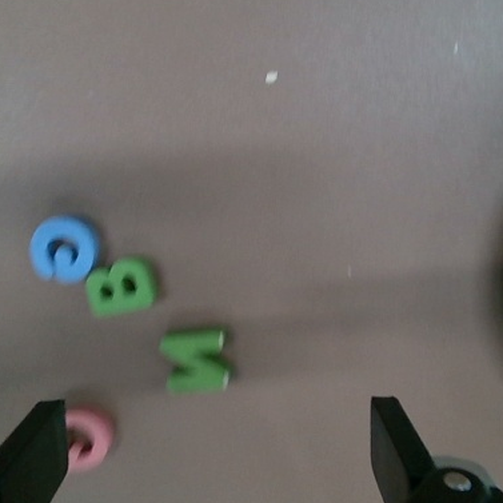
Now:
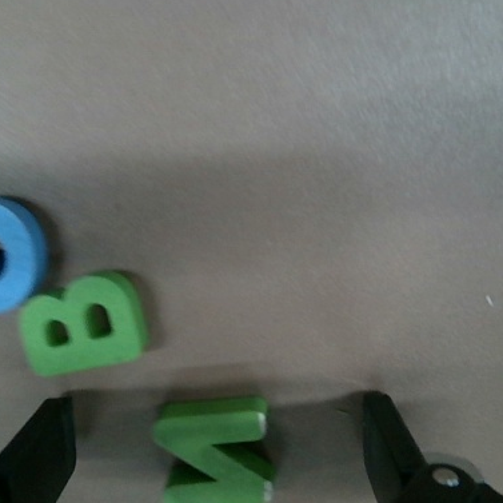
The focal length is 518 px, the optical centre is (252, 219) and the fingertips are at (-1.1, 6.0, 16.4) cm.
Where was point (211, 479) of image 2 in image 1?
[192, 375]
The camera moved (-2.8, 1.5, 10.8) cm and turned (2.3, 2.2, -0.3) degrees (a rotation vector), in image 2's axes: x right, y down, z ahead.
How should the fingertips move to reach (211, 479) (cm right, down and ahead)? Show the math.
Same point in image 1: (192, 375)
Lens distortion: small
Corrected for the turn = (192, 375) rotated by (-2.3, -2.2, 0.3) degrees = (170, 398)
Parallax in y = 398 - 479 = -81 px
Pixels from centre = 398 - 219 = 179 px
Depth = (focal length · move down - pixels from centre · move ahead) / parallax = (518 · 1.5 - 179 · 10.8) / (-81) = (777 - 1933.2) / (-81) = -1156.2 / (-81) = 14.3 cm
Right of the camera = (x - centre x) · depth / focal length = (211 - 252) · 14.3 / 518 = -1.1 cm
Down from the camera = (y - centre y) · depth / focal length = (479 - 219) · 14.3 / 518 = 7.2 cm
From the fingertips = (right, down, depth) - fingertips = (-1.1, 7.2, 14.3) - (-1.1, 6.0, 16.4) = (0.0, 1.2, -2.1) cm
Is that point where the fingertips would close? yes
